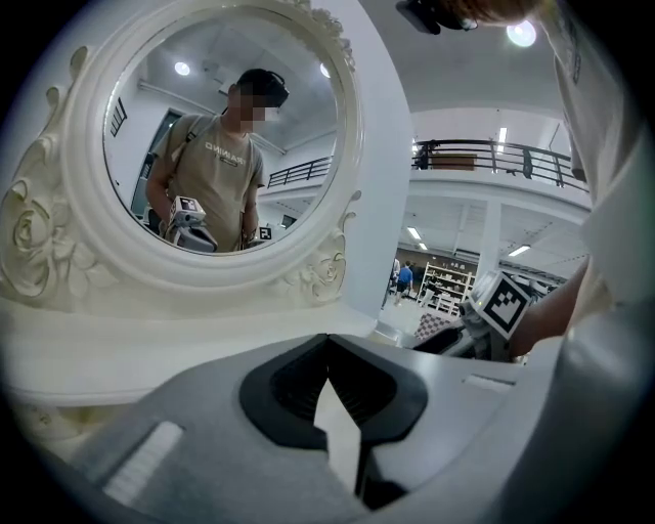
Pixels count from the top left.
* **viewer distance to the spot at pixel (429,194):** 245.8 centimeters
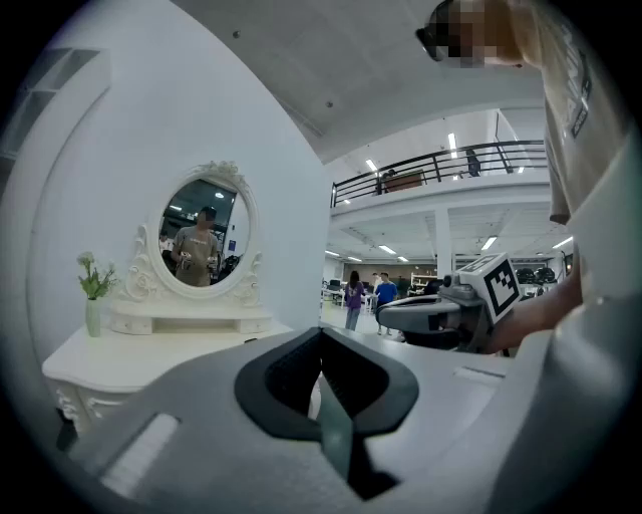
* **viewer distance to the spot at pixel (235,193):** 76.5 centimeters
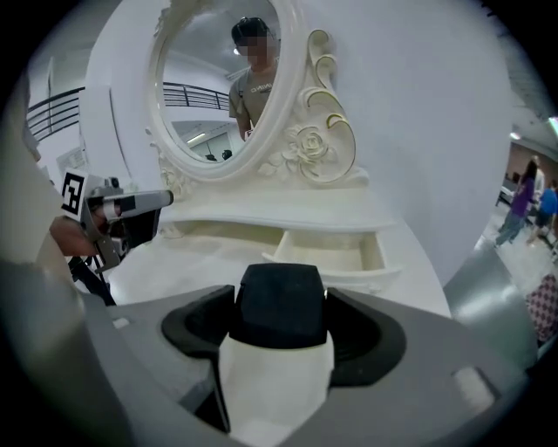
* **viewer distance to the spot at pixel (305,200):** 26.0 centimeters
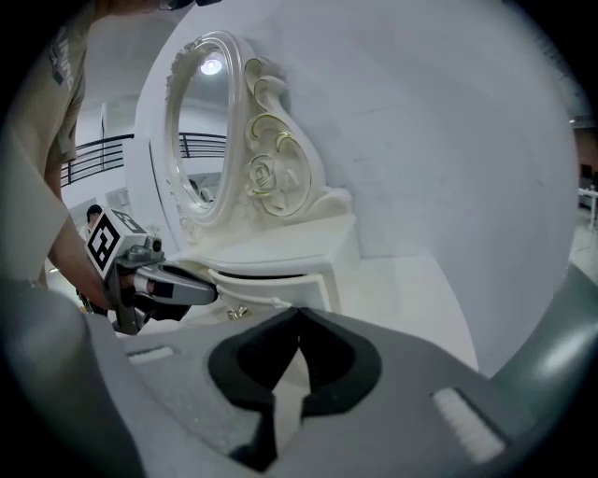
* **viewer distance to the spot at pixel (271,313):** 9.7 centimeters
